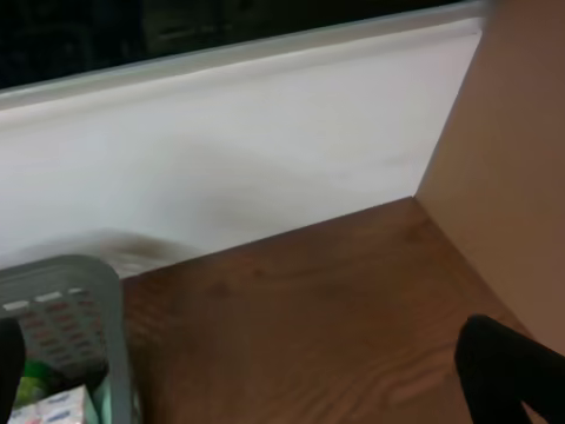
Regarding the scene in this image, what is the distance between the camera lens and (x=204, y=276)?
71.3 centimetres

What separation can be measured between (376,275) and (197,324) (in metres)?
0.34

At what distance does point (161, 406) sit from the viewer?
1.842 ft

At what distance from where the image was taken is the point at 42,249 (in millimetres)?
578

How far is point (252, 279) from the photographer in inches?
28.05

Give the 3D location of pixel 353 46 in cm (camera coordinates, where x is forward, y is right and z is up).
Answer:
(52.8, 9.6, 22.5)

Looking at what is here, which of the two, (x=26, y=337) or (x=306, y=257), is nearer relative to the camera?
(x=26, y=337)

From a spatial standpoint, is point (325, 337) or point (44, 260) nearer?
point (44, 260)

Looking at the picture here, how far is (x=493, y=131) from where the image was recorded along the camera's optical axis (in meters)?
0.63

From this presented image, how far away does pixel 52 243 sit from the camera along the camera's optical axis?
0.58 m

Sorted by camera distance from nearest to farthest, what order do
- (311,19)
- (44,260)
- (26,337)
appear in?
(44,260)
(26,337)
(311,19)

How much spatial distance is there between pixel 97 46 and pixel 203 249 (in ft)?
2.90

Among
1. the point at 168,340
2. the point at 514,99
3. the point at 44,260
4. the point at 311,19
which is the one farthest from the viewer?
the point at 311,19

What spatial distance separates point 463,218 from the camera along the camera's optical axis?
0.74 metres

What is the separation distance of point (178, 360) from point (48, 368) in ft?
0.63

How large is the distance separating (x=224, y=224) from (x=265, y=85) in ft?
0.92

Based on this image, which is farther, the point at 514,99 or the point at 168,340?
the point at 168,340

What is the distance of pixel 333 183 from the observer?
0.73m

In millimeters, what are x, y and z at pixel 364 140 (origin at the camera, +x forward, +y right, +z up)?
(675, 139, 123)

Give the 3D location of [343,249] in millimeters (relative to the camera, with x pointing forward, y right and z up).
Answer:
(763, 117, -73)

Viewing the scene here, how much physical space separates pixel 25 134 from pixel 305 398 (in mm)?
532

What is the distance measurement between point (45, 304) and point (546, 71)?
69.5 centimetres

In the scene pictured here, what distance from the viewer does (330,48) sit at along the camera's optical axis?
517 mm
